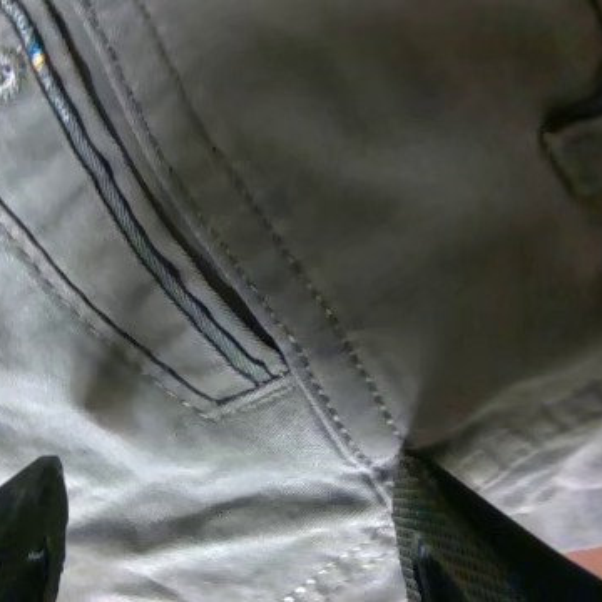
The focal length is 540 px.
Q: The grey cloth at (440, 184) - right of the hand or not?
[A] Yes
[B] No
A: A
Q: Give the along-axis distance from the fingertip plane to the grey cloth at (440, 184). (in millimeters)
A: 16 mm
